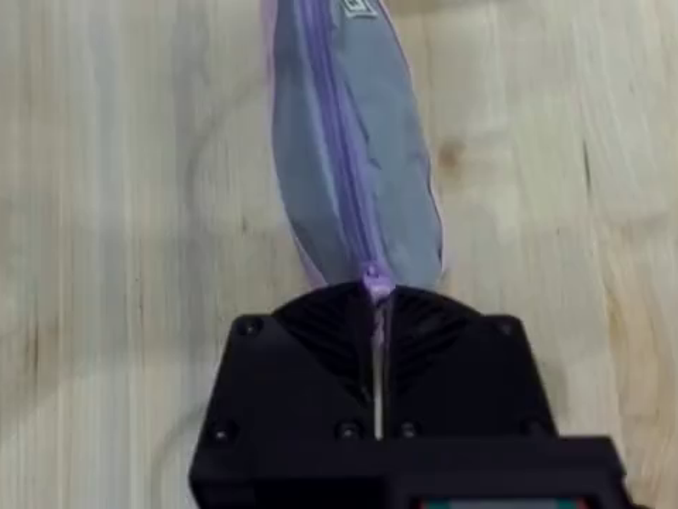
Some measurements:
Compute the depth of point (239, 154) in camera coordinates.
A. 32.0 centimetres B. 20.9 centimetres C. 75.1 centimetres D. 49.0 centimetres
A
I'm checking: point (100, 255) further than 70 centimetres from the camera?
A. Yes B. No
B
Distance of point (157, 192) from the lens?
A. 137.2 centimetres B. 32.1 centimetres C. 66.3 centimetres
B
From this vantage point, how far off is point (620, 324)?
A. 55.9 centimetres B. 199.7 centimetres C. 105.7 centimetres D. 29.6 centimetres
D
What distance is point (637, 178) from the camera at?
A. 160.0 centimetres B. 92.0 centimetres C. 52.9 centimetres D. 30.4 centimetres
D
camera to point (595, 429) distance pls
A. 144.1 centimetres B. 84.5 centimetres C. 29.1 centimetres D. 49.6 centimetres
C
